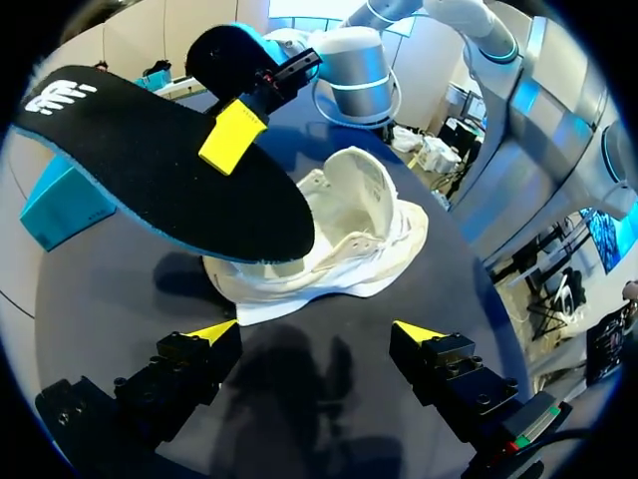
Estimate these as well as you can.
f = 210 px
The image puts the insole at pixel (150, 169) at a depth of 6.2cm.
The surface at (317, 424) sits 16.4cm from the camera.
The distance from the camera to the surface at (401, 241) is 23.8cm.
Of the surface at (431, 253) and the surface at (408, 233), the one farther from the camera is the surface at (431, 253).
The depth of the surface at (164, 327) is 19.3cm.
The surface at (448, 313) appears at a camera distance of 25.5cm.
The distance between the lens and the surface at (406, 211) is 24.0cm.
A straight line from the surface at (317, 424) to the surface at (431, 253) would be 29.6cm long.
